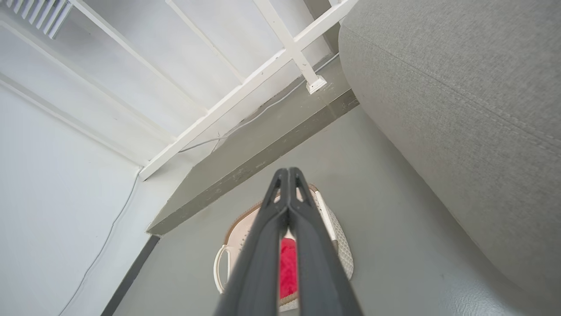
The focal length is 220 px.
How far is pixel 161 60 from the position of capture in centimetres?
90.0

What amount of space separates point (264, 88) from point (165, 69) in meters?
0.441

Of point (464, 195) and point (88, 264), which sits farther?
point (88, 264)

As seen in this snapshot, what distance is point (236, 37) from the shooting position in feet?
2.925

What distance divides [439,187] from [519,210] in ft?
0.396

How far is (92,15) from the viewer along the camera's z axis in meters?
0.573

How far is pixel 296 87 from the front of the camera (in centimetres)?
91.3

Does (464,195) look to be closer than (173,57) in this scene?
Yes

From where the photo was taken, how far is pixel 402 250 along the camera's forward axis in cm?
41.3

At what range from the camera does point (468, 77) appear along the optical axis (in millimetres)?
187

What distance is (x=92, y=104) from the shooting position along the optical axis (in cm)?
82.5

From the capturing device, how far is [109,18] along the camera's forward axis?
774 mm

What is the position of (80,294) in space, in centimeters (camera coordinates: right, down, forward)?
(-84.9, 58.3, 87.0)

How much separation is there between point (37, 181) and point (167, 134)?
0.486 meters

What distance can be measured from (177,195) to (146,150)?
9.90 inches

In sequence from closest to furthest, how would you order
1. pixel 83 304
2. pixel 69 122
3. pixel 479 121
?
pixel 479 121 < pixel 69 122 < pixel 83 304

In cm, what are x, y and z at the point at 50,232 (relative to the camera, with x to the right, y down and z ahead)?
(-88.9, 28.9, 78.8)

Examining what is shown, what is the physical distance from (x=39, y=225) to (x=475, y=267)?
1301 mm

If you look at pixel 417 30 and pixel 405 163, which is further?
pixel 405 163

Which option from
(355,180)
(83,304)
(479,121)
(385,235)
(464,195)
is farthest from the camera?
(83,304)

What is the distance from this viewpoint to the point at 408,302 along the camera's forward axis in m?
0.361

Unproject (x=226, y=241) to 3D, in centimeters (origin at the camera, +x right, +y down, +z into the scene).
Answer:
(-13.2, 20.9, 53.4)

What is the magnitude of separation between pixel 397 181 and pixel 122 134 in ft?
3.408
